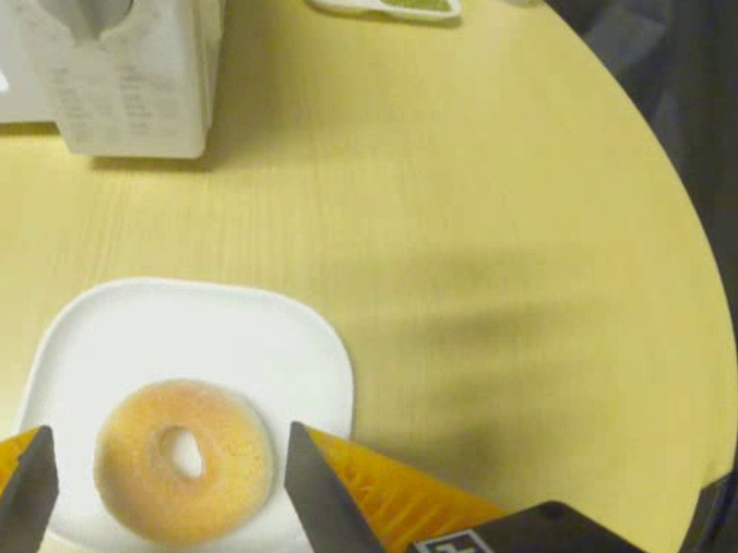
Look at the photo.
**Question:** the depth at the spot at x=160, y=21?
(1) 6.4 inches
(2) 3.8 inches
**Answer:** 1

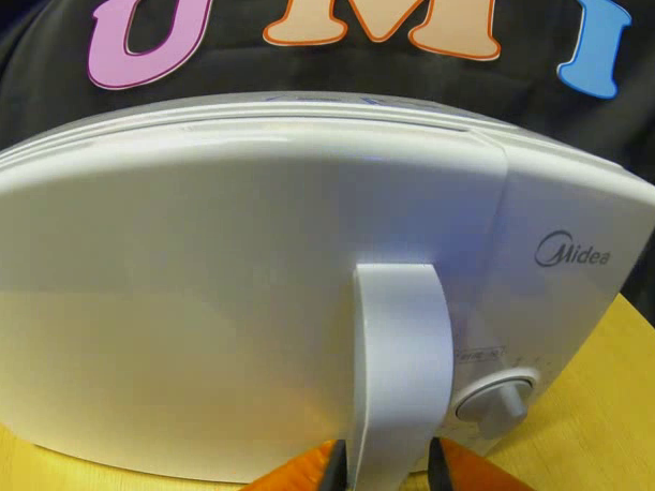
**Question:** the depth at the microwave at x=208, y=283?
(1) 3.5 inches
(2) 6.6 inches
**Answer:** 1

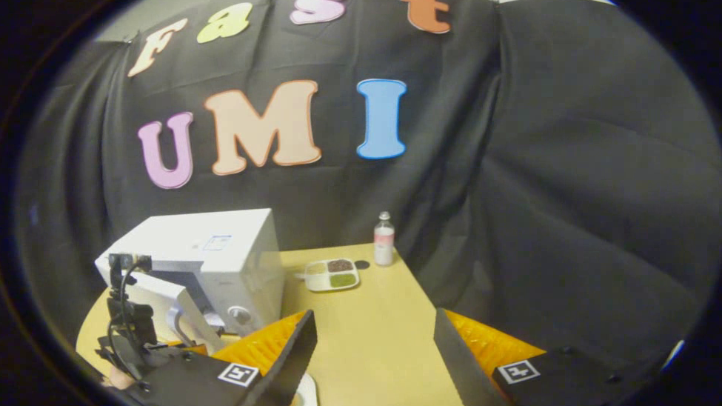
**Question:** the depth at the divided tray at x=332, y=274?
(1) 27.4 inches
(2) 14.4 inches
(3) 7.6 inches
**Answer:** 1

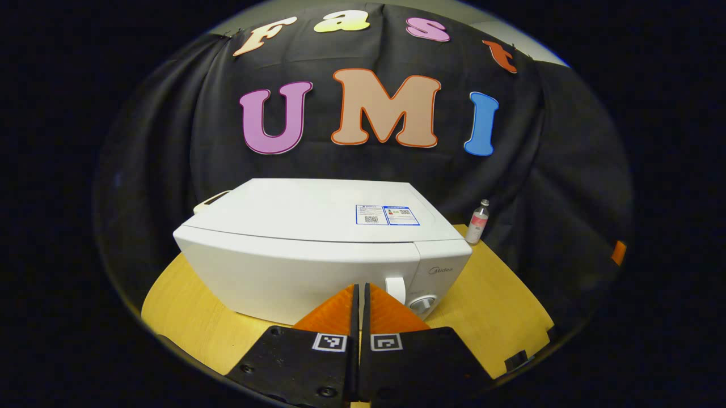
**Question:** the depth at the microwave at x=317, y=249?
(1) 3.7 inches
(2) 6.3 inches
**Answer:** 2

